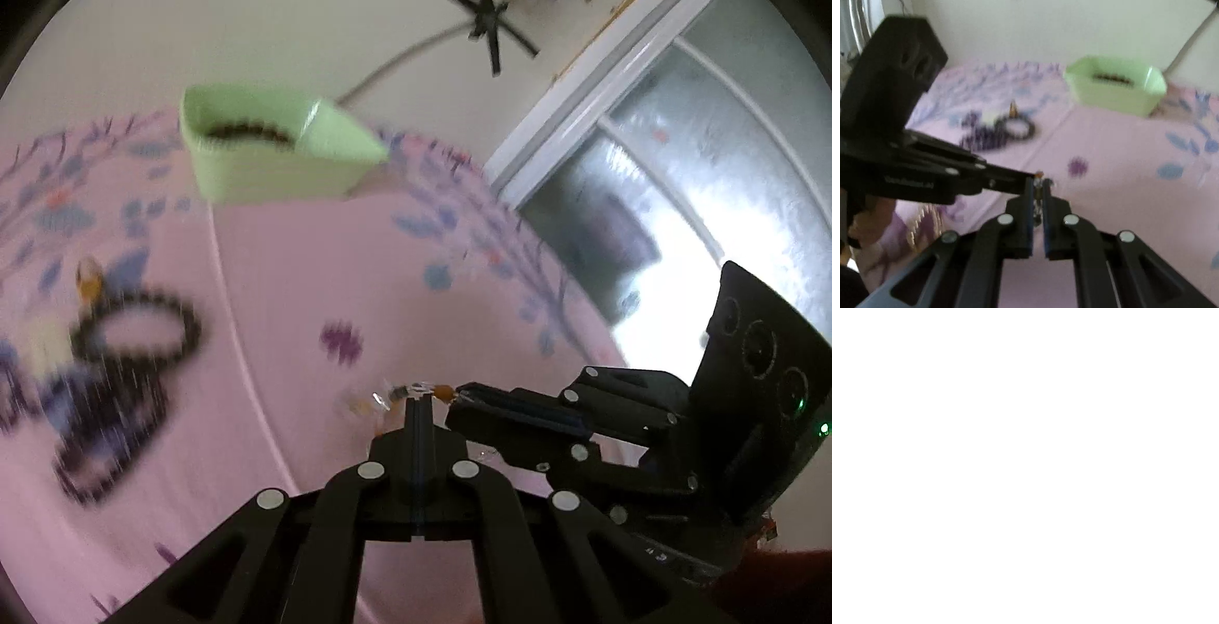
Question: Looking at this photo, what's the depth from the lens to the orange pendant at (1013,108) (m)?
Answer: 0.304 m

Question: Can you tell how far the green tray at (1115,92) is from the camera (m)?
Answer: 0.229 m

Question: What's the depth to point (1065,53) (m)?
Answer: 0.398 m

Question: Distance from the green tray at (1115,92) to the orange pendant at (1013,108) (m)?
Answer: 0.172 m

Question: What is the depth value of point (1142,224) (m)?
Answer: 0.134 m

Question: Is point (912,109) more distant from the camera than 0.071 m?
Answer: Yes

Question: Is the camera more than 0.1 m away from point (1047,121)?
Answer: Yes

